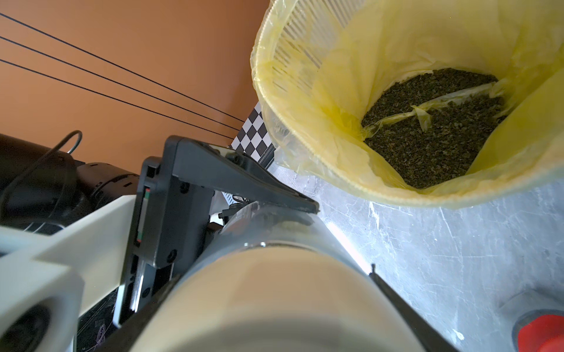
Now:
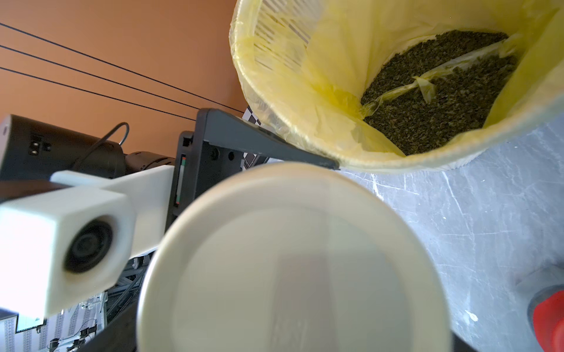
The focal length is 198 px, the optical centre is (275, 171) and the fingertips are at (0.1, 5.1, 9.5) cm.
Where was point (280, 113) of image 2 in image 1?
[303, 141]
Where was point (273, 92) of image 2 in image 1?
[294, 119]
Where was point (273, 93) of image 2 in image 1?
[293, 120]
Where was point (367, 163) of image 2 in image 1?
[389, 198]
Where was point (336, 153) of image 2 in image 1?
[359, 186]
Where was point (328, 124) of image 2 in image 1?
[344, 154]
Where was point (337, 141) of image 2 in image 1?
[359, 174]
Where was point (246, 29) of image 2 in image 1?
[267, 53]
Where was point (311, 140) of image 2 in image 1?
[335, 171]
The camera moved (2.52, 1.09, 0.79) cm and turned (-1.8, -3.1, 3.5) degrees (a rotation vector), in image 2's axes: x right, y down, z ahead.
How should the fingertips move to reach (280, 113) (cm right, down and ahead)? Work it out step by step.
In image 1: (303, 141)
Lens distortion: small
Corrected for the turn = (303, 141) rotated by (1.8, 3.1, -3.5) degrees = (312, 132)
Disparity in x = 312 − 280 = 32 px
Pixels from centre = 312 − 275 = 37 px
Depth = (focal length × move right − pixels from centre × move ahead) / disparity = (198 × 2.52 − 37 × 0.79) / 32 = (498.96 − 29.23) / 32 = 469.73 / 32 = 14.7 cm
Right of the camera ≈ 0.3 cm
Down from the camera ≈ -4.1 cm
Offset = (right, down, depth) − fingertips = (0.3, -4.1, 14.7) − (0.1, 5.1, 9.5) = (0.2, -9.2, 5.2) cm
Between the fingers? no
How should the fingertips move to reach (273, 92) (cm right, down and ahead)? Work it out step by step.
In image 1: (294, 119)
Lens distortion: small
Corrected for the turn = (294, 119) rotated by (1.8, 3.1, -3.5) degrees = (302, 111)
Disparity in x = 302 − 273 = 29 px
Pixels from centre = 302 − 275 = 27 px
Depth = (focal length × move right − pixels from centre × move ahead) / disparity = (198 × 2.52 − 27 × 0.79) / 29 = (498.96 − 21.33) / 29 = 477.63 / 29 = 16.5 cm
Right of the camera ≈ -0.2 cm
Down from the camera ≈ -6.2 cm
Offset = (right, down, depth) − fingertips = (-0.2, -6.2, 16.5) − (0.1, 5.1, 9.5) = (-0.3, -11.3, 7.0) cm
Between the fingers? no
